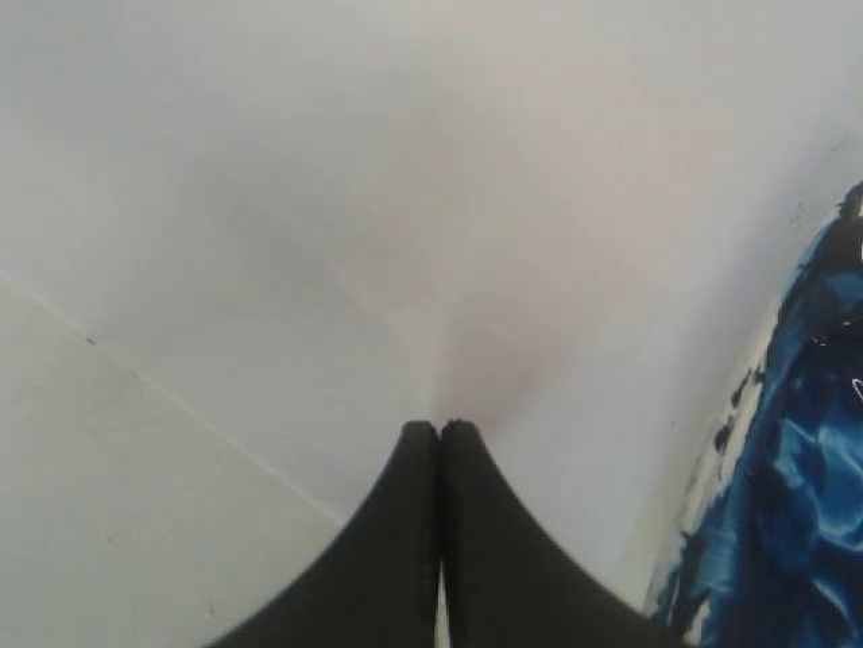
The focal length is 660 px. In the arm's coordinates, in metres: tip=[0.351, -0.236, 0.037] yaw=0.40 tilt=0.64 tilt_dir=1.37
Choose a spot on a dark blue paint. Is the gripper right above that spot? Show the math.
Dark blue paint: at (774, 552)
Where the gripper would land: (410, 464)
Offset right in the image ≈ 0.091 m
Offset up in the image ≈ -0.022 m
Image right, in the arm's axes = (cos(yaw), sin(yaw)) = (cos(0.40), sin(0.40)) = (0.921, 0.389)
Image up, in the arm's axes = (-sin(yaw), cos(yaw)) = (-0.389, 0.921)
Move = offset right · image right + offset up · image up = 0.091 · (0.921, 0.389) + (-0.022) · (-0.389, 0.921) = (0.092, 0.015) m
Target = tip + move = (0.351, -0.236) + (0.092, 0.015) = (0.443, -0.221) m
Length of the move = √(0.092² + 0.015²) = 0.093 m
Lined up (within 0.02 m)? 0.093 ≥ 0.02, so no
